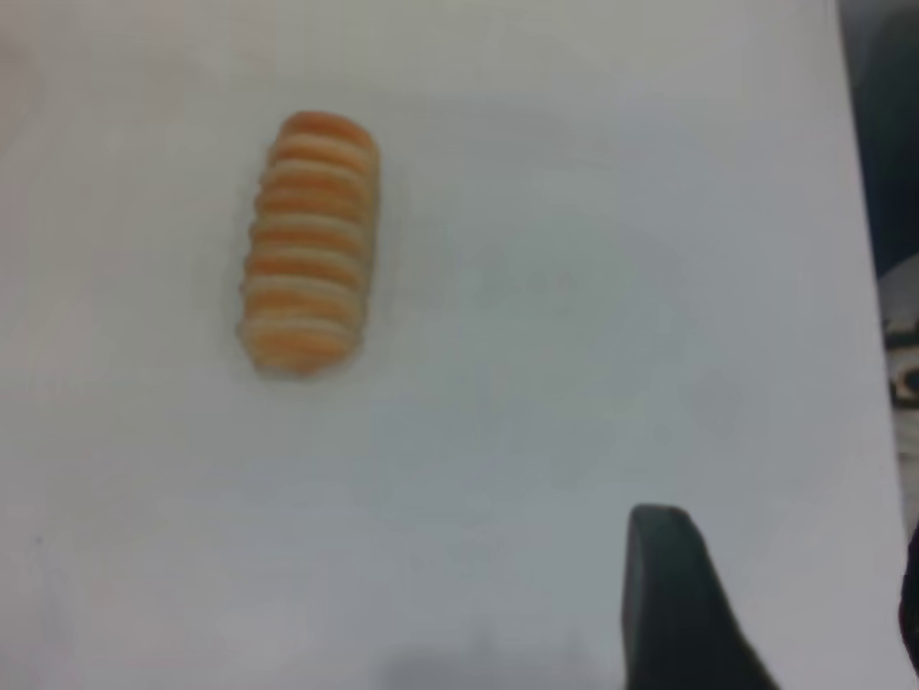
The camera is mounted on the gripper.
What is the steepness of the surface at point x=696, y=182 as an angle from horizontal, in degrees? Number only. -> 0
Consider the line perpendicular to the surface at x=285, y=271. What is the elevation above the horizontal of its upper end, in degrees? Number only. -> 77
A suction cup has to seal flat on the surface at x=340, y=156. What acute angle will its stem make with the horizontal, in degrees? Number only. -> 77
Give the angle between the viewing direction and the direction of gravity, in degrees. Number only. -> 22
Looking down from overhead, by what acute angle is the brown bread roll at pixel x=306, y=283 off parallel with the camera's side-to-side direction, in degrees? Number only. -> 86
